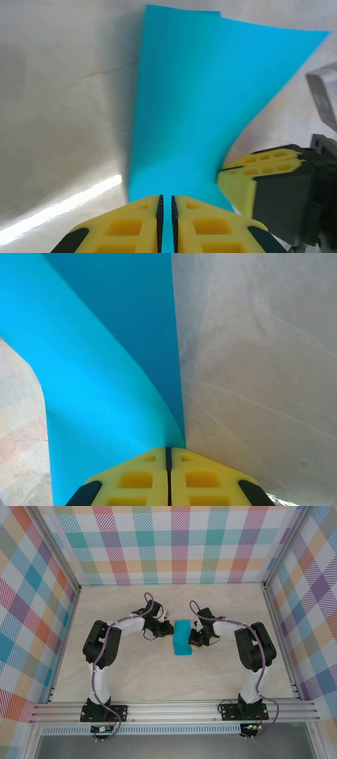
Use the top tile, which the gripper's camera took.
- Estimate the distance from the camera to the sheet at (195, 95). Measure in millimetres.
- approximately 139 mm
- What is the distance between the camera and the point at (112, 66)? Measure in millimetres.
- approximately 99 mm
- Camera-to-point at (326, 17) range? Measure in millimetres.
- approximately 280 mm
